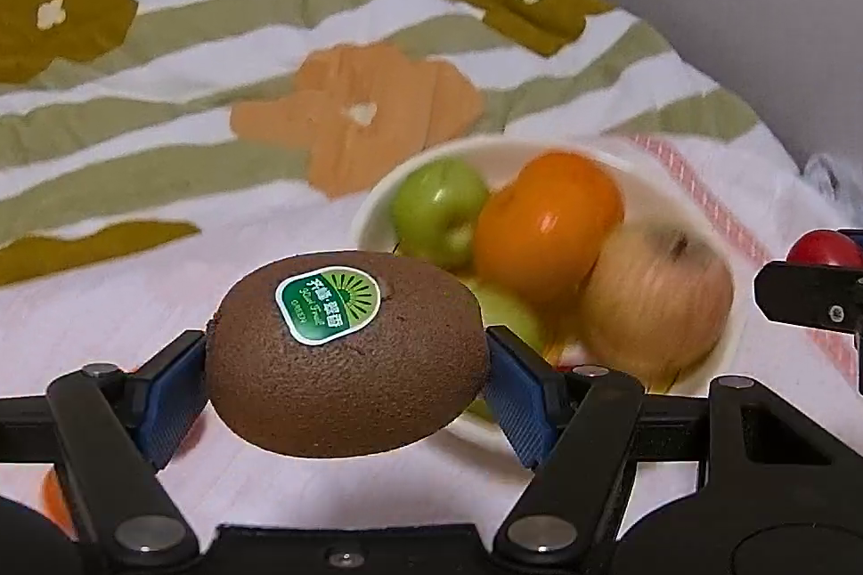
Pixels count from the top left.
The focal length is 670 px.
Q: At what distance from the camera does the brown kiwi located at (349, 353) appear?
[A] 0.024 m
[B] 0.072 m
[C] 0.124 m
[D] 0.042 m
A: [C] 0.124 m
Q: How wide must the gripper open to fit around the brown kiwi located at (349, 353)?
[A] 0.035 m
[B] 0.059 m
A: [B] 0.059 m
